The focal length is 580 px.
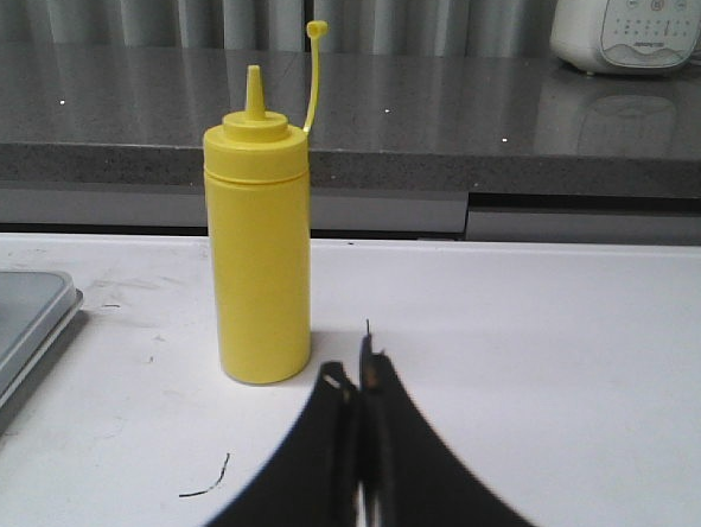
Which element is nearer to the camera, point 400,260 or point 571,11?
point 400,260

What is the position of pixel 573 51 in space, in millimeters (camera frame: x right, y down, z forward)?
(361, -343, 944)

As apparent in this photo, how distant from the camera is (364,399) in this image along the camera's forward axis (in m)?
0.10

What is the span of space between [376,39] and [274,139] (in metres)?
0.85

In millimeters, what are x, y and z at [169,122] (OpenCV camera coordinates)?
(-192, -149, 614)

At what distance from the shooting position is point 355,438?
0.299ft

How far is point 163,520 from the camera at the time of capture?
30.1cm

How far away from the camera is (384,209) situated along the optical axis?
59.1 centimetres

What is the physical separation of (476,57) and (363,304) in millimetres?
787

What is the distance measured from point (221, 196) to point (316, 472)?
272 mm

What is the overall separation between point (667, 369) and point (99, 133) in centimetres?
53.5

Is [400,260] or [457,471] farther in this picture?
[400,260]

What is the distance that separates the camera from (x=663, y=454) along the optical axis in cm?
34.9

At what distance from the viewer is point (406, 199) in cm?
58.6

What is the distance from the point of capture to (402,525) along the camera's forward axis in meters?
0.06

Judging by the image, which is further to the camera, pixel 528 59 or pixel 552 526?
pixel 528 59

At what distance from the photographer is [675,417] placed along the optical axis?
14.87 inches
